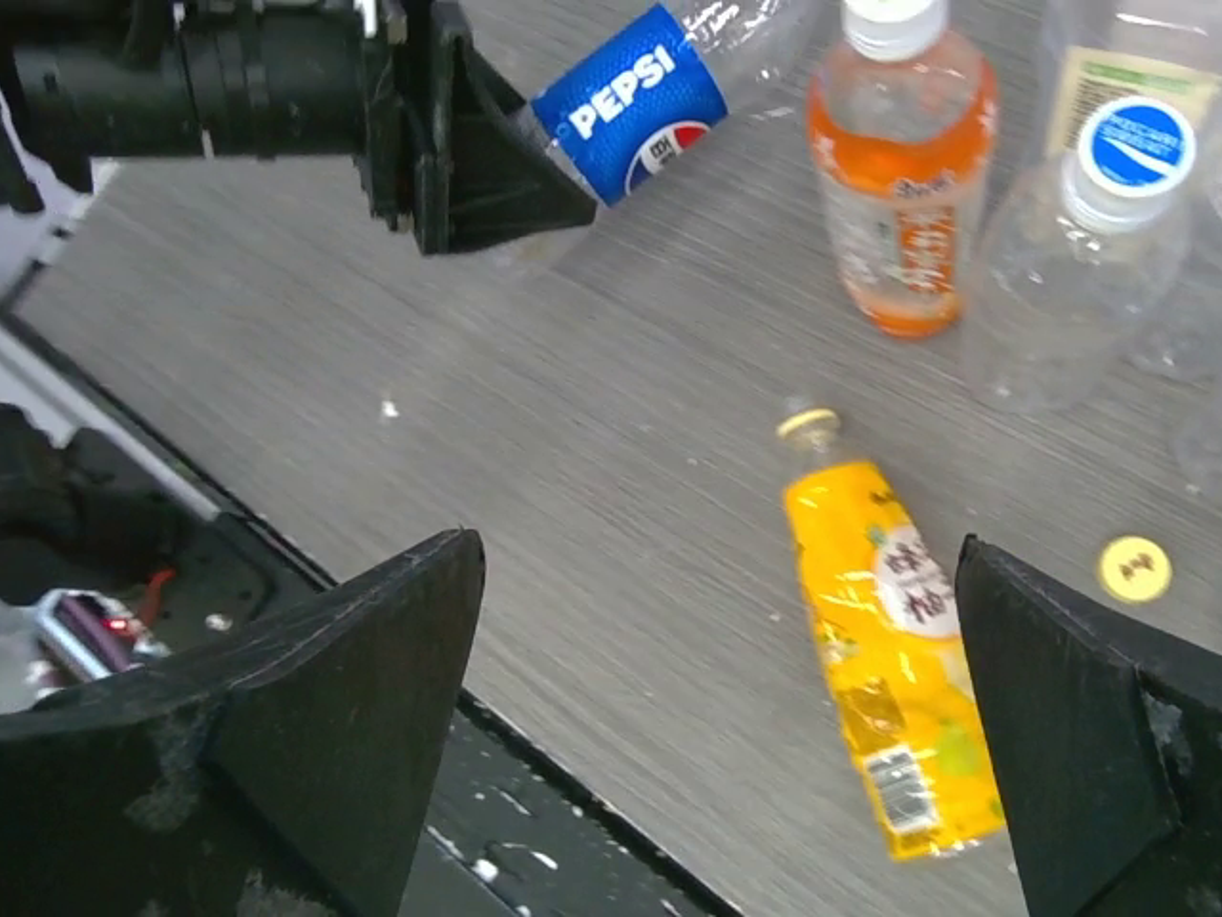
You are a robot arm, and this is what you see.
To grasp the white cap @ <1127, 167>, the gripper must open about 28 millimeters.
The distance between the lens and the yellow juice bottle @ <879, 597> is 363 millimeters.
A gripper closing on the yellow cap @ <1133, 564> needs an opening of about 32 millimeters.
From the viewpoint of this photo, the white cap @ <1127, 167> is 221 millimeters away.
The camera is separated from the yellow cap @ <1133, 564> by 382 millimeters.
